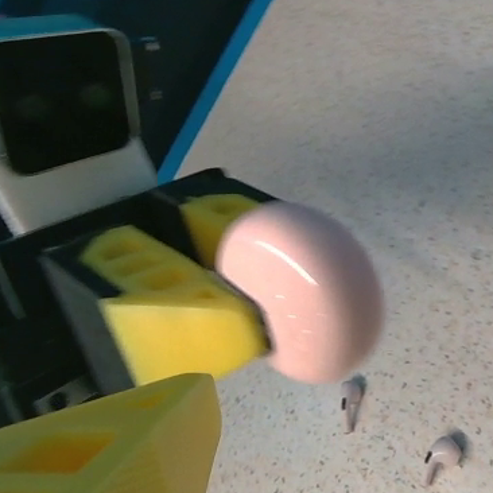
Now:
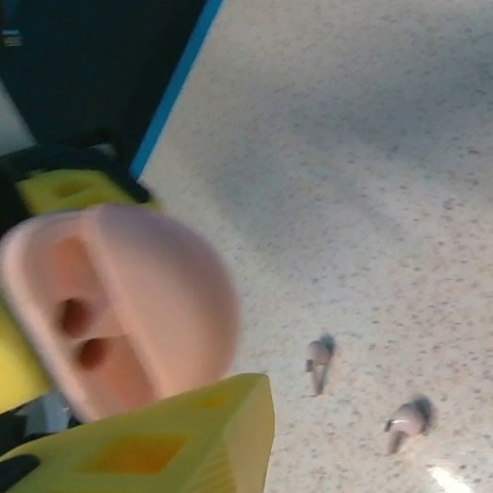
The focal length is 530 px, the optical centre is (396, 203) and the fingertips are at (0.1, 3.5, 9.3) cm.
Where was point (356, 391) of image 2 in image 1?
[389, 427]
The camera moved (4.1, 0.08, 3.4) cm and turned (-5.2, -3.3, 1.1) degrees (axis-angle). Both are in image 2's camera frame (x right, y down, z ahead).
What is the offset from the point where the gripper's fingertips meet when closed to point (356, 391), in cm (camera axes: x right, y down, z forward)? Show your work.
Same point in image 1: (389, 427)
Lens distortion: small
Corrected for the turn = (389, 427) rotated by (5.2, 3.3, -1.1) degrees = (423, 372)
Shift in x = 423 - 356 = 67 px
Pixels from centre = 423 - 396 = 27 px
Depth = (focal length * move right - pixels from centre * move ahead) / shift = (530 * 4.1 - 27 * 3.4) / 67 = (2173 - 91.8) / 67 = 2081.2 / 67 = 31.1 cm
Right of the camera = (x - centre x) * depth / focal length = (356 - 396) * 31.1 / 530 = -2.3 cm
Down from the camera = (y - centre y) * depth / focal length = (391 - 203) * 31.1 / 530 = 11.0 cm
Offset = (right, down, depth) - fingertips = (-2.3, 11.0, 31.1) - (0.1, 3.5, 9.3) = (-2.4, 7.5, 21.8) cm
Between the fingers? no
